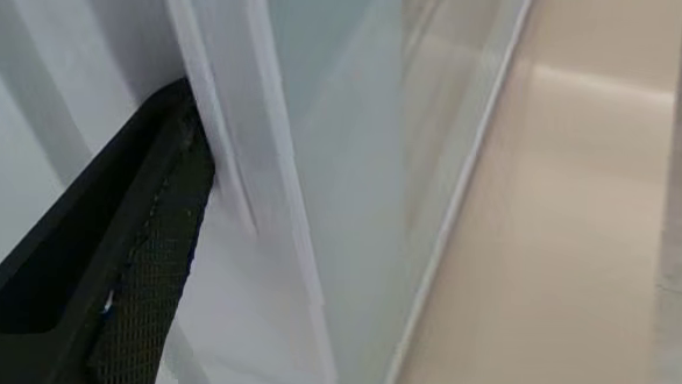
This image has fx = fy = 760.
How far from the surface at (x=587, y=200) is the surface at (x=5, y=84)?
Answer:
29 cm
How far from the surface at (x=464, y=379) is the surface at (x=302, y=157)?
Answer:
21 cm
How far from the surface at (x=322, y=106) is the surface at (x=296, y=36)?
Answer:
2 cm
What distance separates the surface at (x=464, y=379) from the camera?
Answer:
31 cm
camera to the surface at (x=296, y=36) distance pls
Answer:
11 cm
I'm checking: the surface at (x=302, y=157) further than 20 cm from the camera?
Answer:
no
